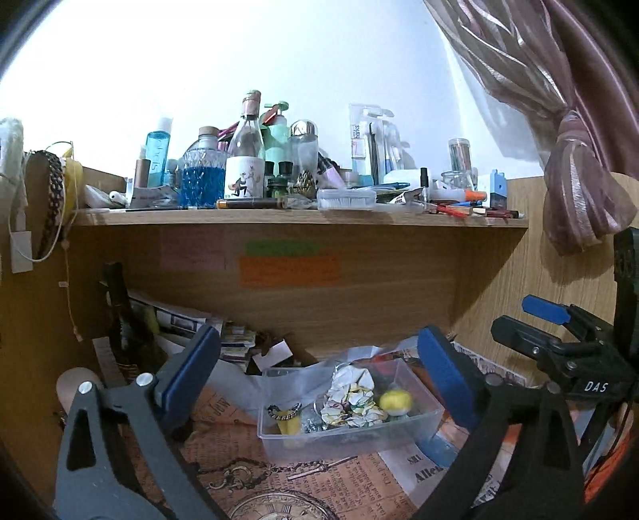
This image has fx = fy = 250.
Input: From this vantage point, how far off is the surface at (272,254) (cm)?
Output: 47.1
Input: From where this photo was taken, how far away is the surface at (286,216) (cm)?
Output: 25.6
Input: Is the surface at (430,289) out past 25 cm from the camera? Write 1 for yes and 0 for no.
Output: 1
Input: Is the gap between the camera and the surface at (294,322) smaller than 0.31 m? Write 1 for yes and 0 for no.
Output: 0
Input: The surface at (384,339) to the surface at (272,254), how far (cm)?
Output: 32.7
